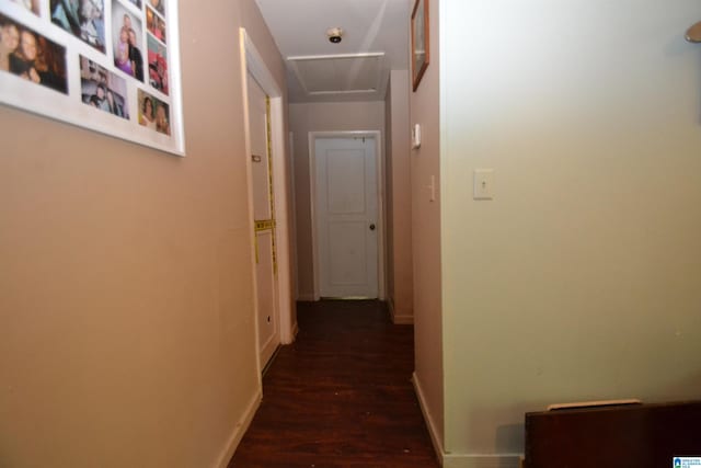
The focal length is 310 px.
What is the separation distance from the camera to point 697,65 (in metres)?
1.16

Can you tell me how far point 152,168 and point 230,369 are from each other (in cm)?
99

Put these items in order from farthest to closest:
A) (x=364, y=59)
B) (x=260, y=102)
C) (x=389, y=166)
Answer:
1. (x=389, y=166)
2. (x=364, y=59)
3. (x=260, y=102)

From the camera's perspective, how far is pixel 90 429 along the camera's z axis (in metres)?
0.70

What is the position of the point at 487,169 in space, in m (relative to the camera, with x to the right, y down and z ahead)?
(0.55, -0.26, 1.22)

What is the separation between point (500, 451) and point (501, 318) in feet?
1.88

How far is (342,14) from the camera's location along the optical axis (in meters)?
2.02

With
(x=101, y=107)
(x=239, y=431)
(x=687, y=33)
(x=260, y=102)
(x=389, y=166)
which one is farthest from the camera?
(x=389, y=166)

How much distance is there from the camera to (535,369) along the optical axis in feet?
4.19

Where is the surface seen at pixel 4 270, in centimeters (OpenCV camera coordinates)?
(-61, 6, 54)

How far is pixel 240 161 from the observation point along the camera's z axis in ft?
5.42

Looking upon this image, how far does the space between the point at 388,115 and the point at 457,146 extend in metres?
2.23

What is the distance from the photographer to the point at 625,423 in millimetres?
1130

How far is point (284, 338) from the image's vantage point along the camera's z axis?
261cm

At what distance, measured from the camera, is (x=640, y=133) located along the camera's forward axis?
1.19 meters

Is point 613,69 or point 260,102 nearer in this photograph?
point 613,69

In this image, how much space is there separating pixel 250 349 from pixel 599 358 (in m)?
1.66

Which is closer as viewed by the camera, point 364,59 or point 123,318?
point 123,318

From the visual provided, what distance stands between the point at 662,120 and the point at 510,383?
120 cm

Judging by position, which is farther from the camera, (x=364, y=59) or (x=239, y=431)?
(x=364, y=59)

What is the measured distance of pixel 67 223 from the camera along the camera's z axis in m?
0.66

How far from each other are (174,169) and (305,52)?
1.92 metres

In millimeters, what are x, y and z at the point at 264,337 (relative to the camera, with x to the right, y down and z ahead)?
(-631, 756, 2242)
